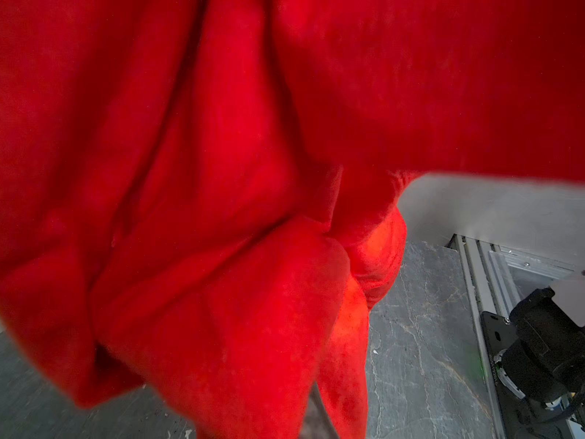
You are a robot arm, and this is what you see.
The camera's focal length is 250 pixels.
Find the depth of the point at (535, 329). Use mm. Digits only.
302
Depth reading at the point at (441, 402)? Use mm. Digits only.
358
Could you check if the point at (562, 252) is closer to the camera than 300 mm?
no
please estimate depth for the point at (491, 352)
Use mm. Digits only.
408
Tell me the distance between the point at (535, 329) and the point at (441, 402). Use mm. Digits only.
150
